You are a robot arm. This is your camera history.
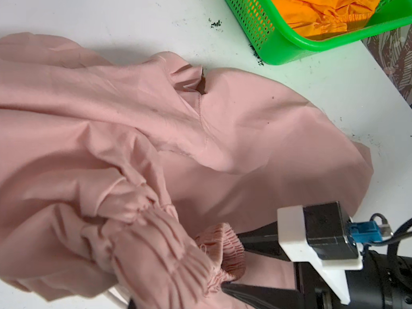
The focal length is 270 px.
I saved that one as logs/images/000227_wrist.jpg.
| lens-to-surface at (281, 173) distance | 421 millimetres |
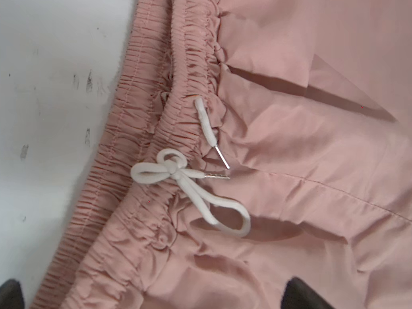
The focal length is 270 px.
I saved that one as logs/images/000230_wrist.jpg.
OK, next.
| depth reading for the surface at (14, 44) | 153 millimetres |
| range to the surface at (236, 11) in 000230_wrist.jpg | 220 millimetres |
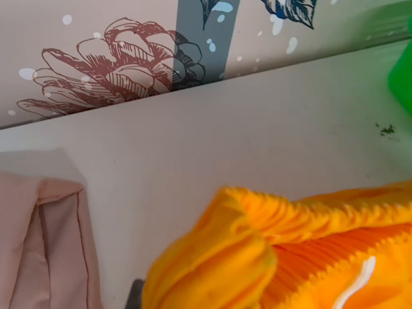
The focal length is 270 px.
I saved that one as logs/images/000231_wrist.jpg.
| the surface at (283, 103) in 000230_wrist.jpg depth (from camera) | 208 millimetres |
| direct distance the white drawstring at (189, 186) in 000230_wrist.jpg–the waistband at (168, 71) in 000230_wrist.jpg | 80 millimetres |
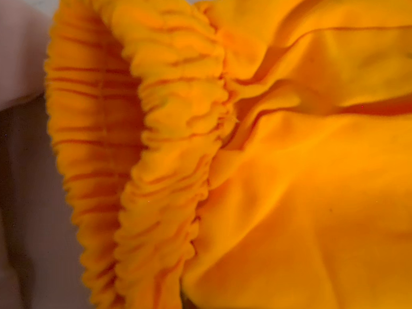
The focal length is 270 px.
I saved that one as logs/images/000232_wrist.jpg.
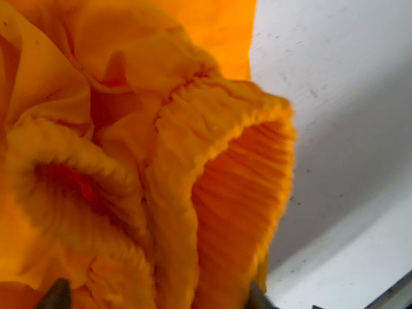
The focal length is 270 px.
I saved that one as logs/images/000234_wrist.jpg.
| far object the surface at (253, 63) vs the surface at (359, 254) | The surface at (359, 254) |
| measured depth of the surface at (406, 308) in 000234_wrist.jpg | 353 millimetres |
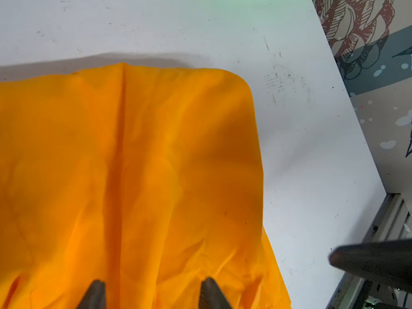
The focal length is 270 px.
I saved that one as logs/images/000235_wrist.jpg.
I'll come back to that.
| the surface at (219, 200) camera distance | 237 millimetres |
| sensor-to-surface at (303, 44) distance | 506 millimetres |
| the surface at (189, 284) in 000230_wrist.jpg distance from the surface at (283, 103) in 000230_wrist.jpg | 134 millimetres |
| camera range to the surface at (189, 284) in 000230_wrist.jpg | 181 millimetres |
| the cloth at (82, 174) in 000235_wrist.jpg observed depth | 156 millimetres |
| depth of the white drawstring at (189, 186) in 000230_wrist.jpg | 172 millimetres |
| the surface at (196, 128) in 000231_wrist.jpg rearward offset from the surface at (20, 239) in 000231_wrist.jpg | 148 millimetres |
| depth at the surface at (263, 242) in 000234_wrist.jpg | 97 millimetres |
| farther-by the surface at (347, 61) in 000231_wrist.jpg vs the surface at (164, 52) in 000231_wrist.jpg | 138 millimetres |
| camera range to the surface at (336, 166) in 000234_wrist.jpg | 256 millimetres |
